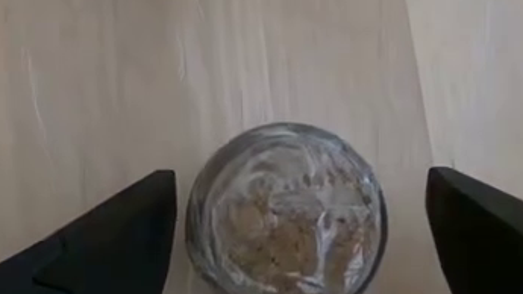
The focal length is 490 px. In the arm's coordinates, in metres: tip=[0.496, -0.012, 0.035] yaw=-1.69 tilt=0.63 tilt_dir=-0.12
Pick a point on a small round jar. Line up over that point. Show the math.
Small round jar: at (284, 222)
Spot straight below the gripper: (303, 186)
Error right in the picture ≈ -0.005 m
Error up in the picture ≈ -0.009 m
Picture right, in the arm's axes = (cos(yaw), sin(yaw)) = (cos(-1.69), sin(-1.69)) = (-0.119, -0.993)
Picture up, in the arm's axes = (-sin(yaw), cos(yaw)) = (0.993, -0.119)
Move = error right × picture right + error up × picture up = -0.005 × (-0.119, -0.993) + (-0.009) × (0.993, -0.119) = (-0.008, 0.006) m
New position = tip + move = (0.496, -0.012) + (-0.008, 0.006) = (0.488, -0.006) m
Length of the move = √((-0.008)² + 0.006²) = 0.010 m
Lined up to begin with (within 0.02 m)? 0.010 < 0.02, so yes
